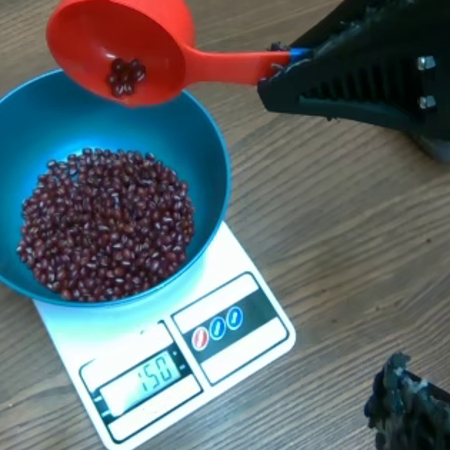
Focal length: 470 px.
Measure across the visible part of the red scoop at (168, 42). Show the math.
Actual span ≈ 5.0 cm
Opposite edges: (131, 105), (188, 9)
Span in pixels = √((188 − 131)² + (105 − 9)²) = 112 px
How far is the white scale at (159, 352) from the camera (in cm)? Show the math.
Actual span ≈ 15.2 cm
Opposite edges: (73, 381), (264, 280)
Span in pixels = √((264 − 73)² + (381 − 280)²) = 216 px
Distance from the camera = focal length × actual span / span in pixels = 470 × 15.2 / 216 = 33.1 cm
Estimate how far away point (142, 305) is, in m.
0.330
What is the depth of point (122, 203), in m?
0.326
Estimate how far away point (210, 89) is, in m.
0.437
